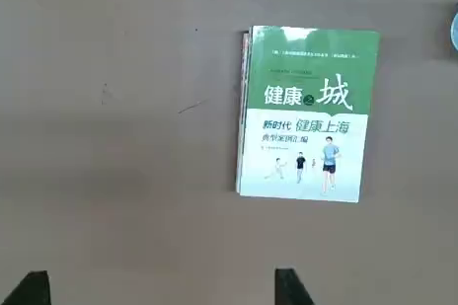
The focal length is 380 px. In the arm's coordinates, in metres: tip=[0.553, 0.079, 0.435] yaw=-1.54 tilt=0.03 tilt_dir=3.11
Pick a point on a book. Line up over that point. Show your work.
Book: pixel (307, 79)
Where the gripper would land: (182, 132)
Gap right in the picture ~ 0.174 m
Gap up in the picture ~ 0.079 m
Picture right, in the arm's axes = (cos(yaw), sin(yaw)) = (cos(-1.54), sin(-1.54)) = (0.031, -1.000)
Picture up, in the arm's axes = (-sin(yaw), cos(yaw)) = (1.000, 0.031)
Move = gap right * picture right + gap up * picture up = 0.174 * (0.031, -1.000) + 0.079 * (1.000, 0.031) = (0.084, -0.172) m
Target = tip + move = (0.553, 0.079) + (0.084, -0.172) = (0.637, -0.093) m
Distance to move = sqrt(0.084**2 + (-0.172)**2) = 0.191 m
Lined up before the move (within 0.02 m)? 0.191 >= 0.02, so no
